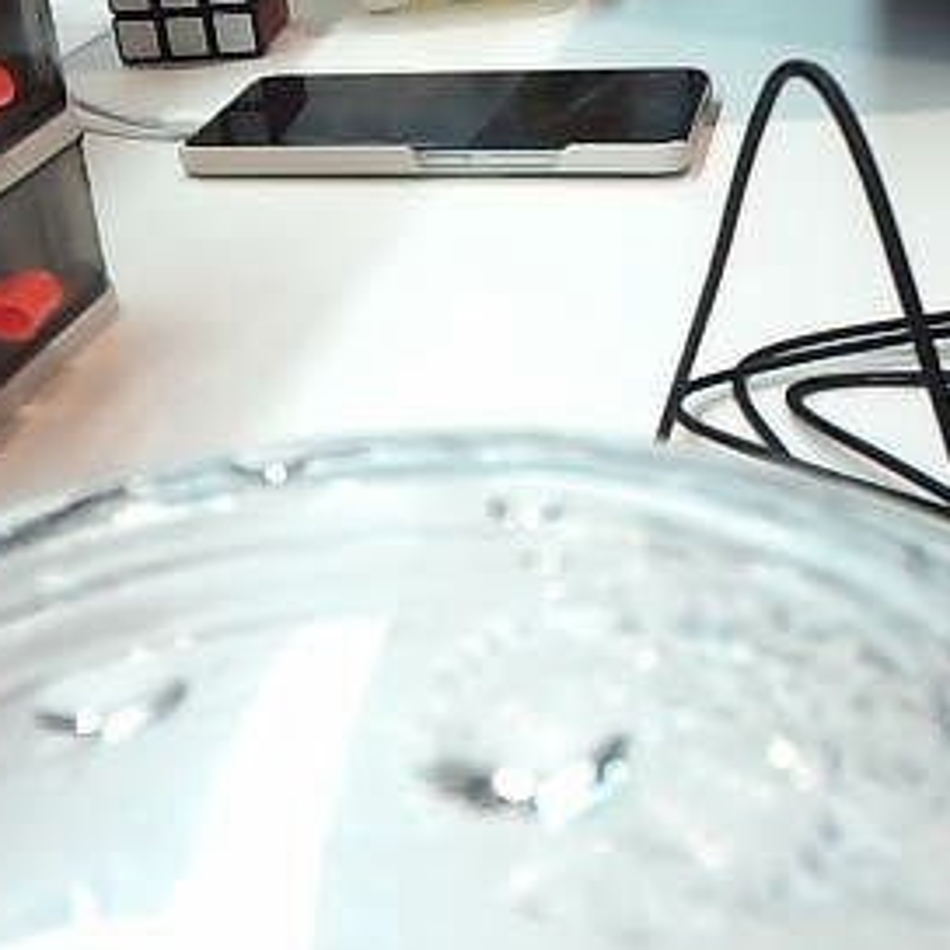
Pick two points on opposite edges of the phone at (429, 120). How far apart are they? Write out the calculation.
Physical size ≈ 16.6 cm
Edges: (211, 120), (714, 120)
Size in the image = 714 − 211 = 503 px
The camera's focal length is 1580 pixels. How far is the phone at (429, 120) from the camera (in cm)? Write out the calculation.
Depth = focal length × physical size ÷ size in the image = 1580 × 16.6 ÷ 503 = 52.1 cm
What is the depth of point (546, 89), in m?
0.535
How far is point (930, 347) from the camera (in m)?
0.356
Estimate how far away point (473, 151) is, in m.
0.485
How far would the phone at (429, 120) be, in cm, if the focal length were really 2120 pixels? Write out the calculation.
Depth = focal length × physical size ÷ size in the image = 2120 × 16.6 ÷ 503 = 70.0 cm
